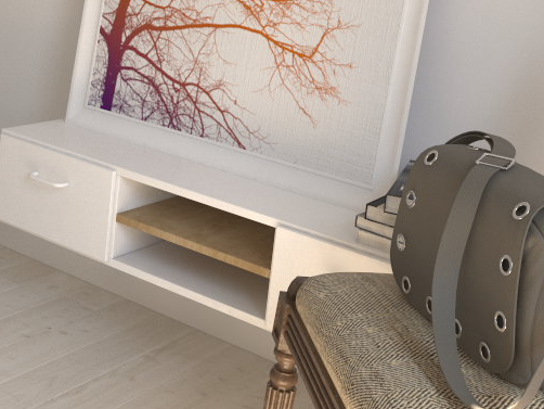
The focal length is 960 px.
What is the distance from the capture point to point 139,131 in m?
2.13

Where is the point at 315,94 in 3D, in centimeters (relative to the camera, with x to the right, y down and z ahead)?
(9, -21, 188)

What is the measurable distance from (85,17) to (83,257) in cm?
65

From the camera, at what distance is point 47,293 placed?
2414 mm

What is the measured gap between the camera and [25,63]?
251cm

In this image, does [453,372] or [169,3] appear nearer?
[453,372]

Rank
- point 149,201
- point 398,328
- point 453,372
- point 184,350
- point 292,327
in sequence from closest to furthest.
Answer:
1. point 453,372
2. point 398,328
3. point 292,327
4. point 149,201
5. point 184,350

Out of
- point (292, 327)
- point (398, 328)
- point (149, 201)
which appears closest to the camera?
point (398, 328)

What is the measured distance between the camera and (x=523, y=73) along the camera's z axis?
177 centimetres

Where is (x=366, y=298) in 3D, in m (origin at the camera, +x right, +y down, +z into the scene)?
(0.13, 0.13, 1.35)

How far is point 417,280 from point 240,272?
0.75 m

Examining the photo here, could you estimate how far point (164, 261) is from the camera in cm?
201

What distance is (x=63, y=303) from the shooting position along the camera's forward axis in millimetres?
2372

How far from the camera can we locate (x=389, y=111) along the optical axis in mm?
1794

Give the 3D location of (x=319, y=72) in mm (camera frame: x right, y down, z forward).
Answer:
(93, -258, 1867)

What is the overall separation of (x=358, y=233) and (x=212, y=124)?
487 mm

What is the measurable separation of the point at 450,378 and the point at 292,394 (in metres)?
0.45

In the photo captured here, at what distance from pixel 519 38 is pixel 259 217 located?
23.0 inches

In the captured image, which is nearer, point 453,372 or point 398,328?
point 453,372

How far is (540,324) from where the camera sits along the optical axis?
1.10 meters

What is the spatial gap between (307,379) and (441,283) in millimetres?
265

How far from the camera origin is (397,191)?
1617 millimetres
